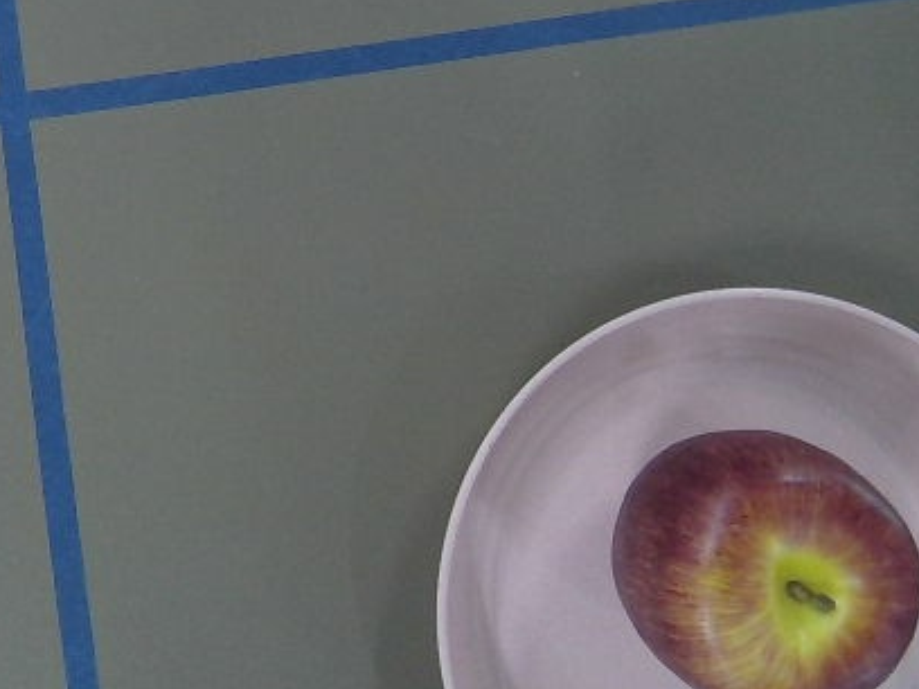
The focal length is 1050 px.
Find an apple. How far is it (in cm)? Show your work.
Location: (766, 566)
Edges: (668, 668), (860, 477)
Size in the image = sqrt((860 - 668)**2 + (668 - 477)**2) = 271 px
True size ~ 7.5 cm
Depth = focal length * true size / size in the image = 1050 * 7.5 / 271 = 29.1 cm
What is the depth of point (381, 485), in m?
0.354
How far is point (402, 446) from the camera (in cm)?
35.5
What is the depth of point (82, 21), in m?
0.370
